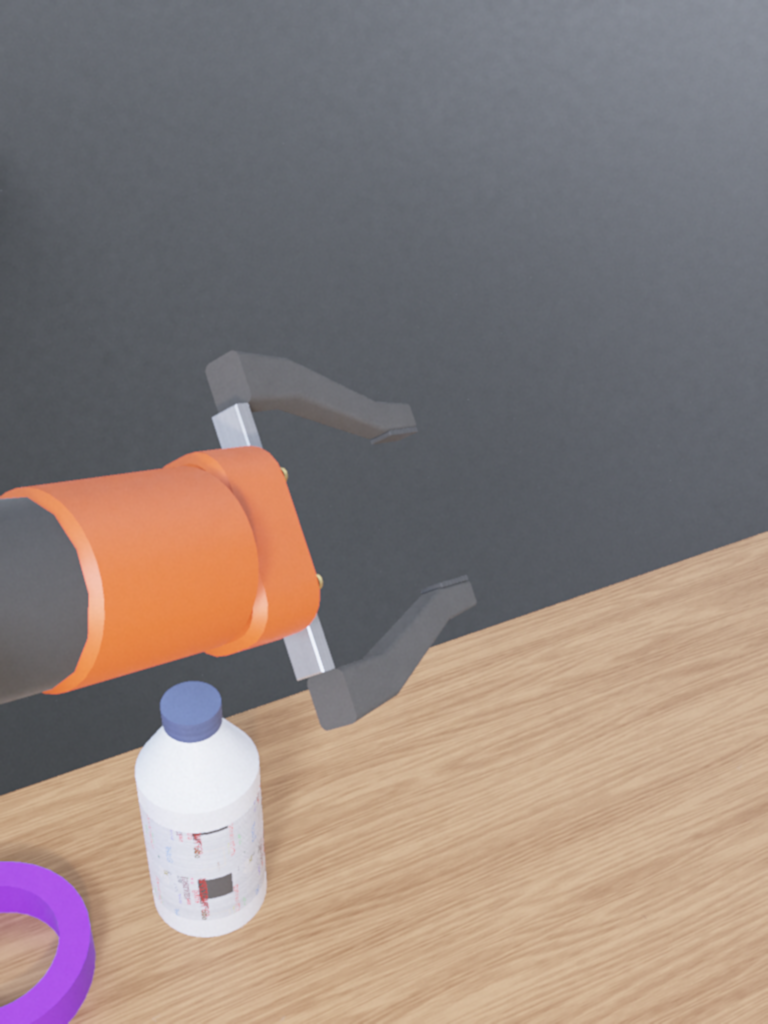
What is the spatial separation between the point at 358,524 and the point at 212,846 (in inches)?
54.53

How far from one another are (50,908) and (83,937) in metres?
0.028

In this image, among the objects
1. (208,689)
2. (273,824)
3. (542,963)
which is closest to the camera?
(208,689)

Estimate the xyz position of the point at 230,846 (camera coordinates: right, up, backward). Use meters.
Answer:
(-0.080, -0.174, -0.655)

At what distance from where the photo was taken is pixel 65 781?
78.0 cm

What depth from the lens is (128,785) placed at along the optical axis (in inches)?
30.63

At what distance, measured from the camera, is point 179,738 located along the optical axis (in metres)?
0.623

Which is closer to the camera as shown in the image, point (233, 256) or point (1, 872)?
point (1, 872)

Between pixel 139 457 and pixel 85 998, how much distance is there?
1.558m

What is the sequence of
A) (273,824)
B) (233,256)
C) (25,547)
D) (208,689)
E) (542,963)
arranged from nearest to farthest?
1. (25,547)
2. (208,689)
3. (542,963)
4. (273,824)
5. (233,256)

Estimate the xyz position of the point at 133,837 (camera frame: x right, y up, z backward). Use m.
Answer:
(-0.148, -0.193, -0.747)

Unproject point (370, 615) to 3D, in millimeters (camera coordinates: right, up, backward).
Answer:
(-20, -152, -1854)

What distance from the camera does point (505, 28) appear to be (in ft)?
13.476

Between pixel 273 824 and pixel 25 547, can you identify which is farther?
pixel 273 824

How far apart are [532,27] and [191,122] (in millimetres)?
1348

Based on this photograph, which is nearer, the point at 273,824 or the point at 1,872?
the point at 1,872

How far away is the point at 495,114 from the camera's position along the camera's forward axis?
3.488 metres

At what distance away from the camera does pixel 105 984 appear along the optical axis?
67.1 cm

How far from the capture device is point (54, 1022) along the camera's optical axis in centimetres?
64.2

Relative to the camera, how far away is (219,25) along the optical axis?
13.372 ft

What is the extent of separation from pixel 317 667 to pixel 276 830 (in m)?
0.400

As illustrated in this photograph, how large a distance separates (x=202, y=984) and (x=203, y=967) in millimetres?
10

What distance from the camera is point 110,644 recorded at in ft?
1.023
